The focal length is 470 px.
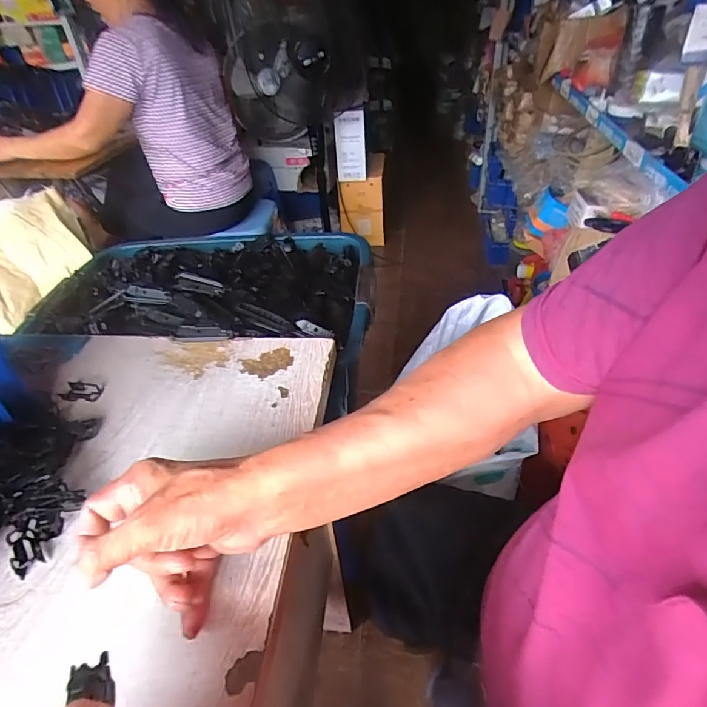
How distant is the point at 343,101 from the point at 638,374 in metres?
2.010

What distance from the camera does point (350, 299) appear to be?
0.730 metres

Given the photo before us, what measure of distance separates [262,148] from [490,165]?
108.1 centimetres

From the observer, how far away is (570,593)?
29.3cm

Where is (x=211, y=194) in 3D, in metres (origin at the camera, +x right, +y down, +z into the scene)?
(-0.445, -0.496, 1.461)

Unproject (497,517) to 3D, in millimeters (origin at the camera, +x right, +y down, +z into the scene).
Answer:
(202, 230, 654)

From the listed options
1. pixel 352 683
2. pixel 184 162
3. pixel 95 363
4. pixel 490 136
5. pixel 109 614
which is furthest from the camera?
pixel 490 136

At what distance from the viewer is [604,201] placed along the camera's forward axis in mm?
947

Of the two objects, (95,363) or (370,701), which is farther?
(370,701)

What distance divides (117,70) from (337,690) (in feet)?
5.038

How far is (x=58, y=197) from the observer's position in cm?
148.6

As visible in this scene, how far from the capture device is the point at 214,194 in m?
1.461

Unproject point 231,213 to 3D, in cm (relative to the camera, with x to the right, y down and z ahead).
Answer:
(-39.9, -45.9, 152.6)

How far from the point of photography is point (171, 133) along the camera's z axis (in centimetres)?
135.1

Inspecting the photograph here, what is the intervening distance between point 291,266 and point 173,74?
91.5 centimetres

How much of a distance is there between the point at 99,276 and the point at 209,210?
0.760 metres

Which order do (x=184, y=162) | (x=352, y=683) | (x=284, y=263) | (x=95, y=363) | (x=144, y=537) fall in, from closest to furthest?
(x=144, y=537) < (x=95, y=363) < (x=284, y=263) < (x=352, y=683) < (x=184, y=162)

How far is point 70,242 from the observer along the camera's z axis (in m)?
1.480

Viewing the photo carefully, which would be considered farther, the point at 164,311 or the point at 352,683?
the point at 352,683

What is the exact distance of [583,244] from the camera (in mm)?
874

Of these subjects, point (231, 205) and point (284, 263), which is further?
point (231, 205)

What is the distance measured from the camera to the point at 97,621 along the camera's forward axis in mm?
334

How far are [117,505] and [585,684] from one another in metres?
0.305
